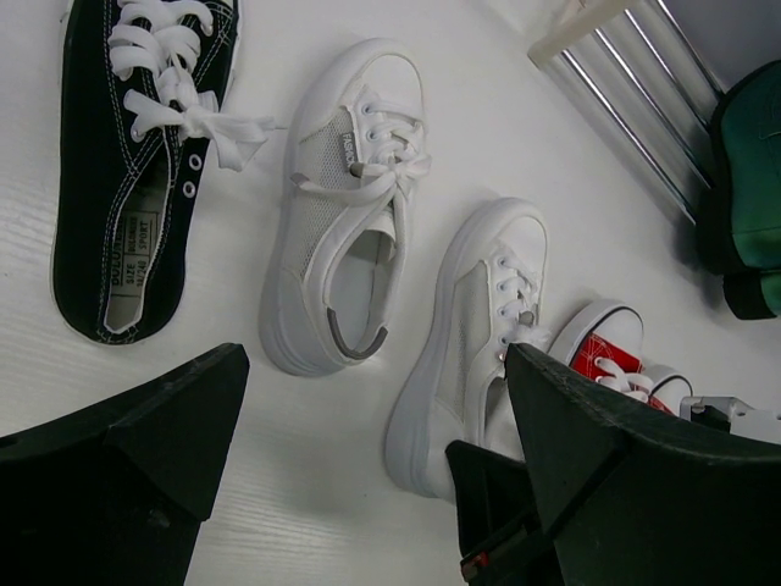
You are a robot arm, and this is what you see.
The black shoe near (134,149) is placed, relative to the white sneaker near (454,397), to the left in this shot.
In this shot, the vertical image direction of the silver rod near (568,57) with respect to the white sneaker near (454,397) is up.
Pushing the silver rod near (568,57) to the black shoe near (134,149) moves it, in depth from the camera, closer
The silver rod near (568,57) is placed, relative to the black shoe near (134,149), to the right in this shot.
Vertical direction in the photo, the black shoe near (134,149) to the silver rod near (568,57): up.
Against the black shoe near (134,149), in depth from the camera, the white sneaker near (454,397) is farther.
